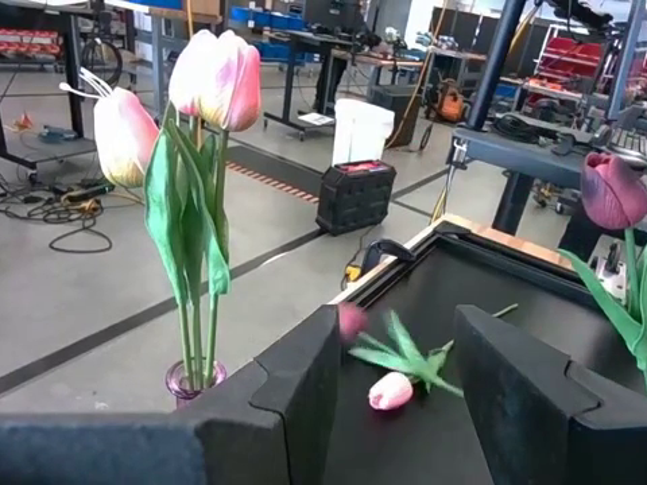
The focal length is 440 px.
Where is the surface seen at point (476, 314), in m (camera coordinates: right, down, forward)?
(0.034, 0.016, 0.095)

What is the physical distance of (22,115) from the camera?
3.481 meters

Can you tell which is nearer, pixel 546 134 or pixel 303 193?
pixel 546 134

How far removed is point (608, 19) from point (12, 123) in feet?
12.211

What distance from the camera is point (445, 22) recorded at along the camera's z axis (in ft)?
16.948

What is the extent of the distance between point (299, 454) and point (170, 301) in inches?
78.16

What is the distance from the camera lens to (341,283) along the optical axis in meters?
2.202

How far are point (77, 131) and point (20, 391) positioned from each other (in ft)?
7.523

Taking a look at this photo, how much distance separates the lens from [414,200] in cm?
336.7

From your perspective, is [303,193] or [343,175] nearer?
[343,175]

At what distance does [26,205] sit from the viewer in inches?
99.59

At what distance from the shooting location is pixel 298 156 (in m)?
3.925

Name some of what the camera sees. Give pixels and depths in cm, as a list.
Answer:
- pale pink tulip [390,391]: 43.8 cm

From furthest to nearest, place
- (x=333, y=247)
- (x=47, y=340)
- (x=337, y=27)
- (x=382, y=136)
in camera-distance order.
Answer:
(x=337, y=27) > (x=382, y=136) > (x=333, y=247) > (x=47, y=340)

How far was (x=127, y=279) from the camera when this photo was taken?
6.651 feet

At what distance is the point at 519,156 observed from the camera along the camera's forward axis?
1.031 meters

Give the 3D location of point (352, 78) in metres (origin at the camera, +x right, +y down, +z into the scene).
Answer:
(0.346, -1.906, 5.082)

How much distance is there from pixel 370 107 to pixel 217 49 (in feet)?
10.080
